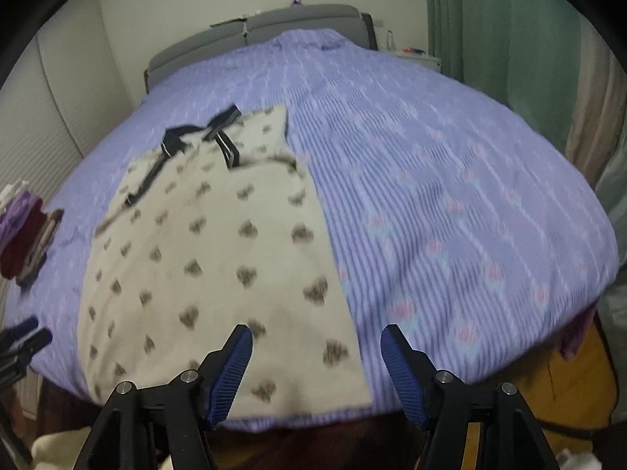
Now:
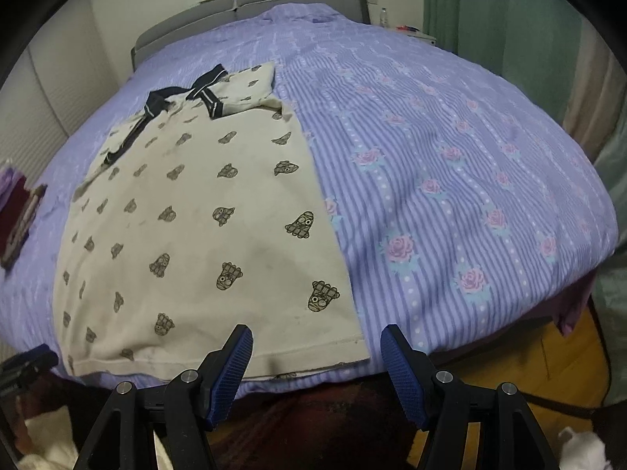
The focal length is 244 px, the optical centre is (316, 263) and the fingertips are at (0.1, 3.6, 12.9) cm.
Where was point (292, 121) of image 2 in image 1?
[306, 179]
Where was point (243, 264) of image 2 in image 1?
[266, 322]
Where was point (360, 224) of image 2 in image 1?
[368, 289]
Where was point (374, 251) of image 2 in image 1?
[379, 314]
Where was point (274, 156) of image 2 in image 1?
[291, 218]
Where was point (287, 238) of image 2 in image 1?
[304, 300]
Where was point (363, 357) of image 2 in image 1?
[367, 402]
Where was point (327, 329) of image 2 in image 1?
[338, 379]
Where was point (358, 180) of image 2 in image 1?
[367, 245]
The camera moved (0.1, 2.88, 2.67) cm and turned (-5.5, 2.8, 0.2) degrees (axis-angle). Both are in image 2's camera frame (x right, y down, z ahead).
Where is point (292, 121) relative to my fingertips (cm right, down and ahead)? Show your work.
Same point in image 1: (306, 179)
Lens distortion: too large to triangulate
Depth: about 21.6 cm
Right of the camera: about -2.5 cm
Down from the camera: about -14.4 cm
Offset = (right, down, depth) - fingertips = (-2.5, -14.4, 21.6) - (0.1, 3.6, 12.9) = (-2.6, -18.0, 8.7) cm
Between the fingers? no
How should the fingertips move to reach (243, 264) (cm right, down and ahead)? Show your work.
Same point in image 1: (266, 322)
Lens distortion: too large to triangulate
Depth: about 16.3 cm
Right of the camera = (x - centre x) * depth / focal length = (243 - 316) * 16.3 / 244 = -4.9 cm
Down from the camera = (y - centre y) * depth / focal length = (264 - 263) * 16.3 / 244 = 0.1 cm
Offset = (right, down, depth) - fingertips = (-4.9, 0.1, 16.3) - (0.1, 3.6, 12.9) = (-5.0, -3.5, 3.4) cm
Between the fingers? no
